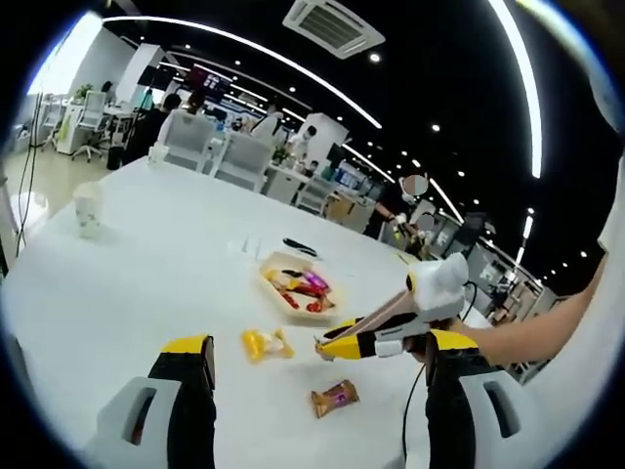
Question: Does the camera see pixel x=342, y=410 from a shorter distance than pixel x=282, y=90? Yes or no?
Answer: Yes

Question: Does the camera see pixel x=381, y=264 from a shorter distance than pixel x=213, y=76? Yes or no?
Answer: Yes

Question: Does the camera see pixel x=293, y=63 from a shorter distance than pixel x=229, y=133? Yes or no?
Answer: No

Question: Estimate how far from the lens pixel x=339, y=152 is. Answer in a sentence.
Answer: The depth is 3.76 meters.

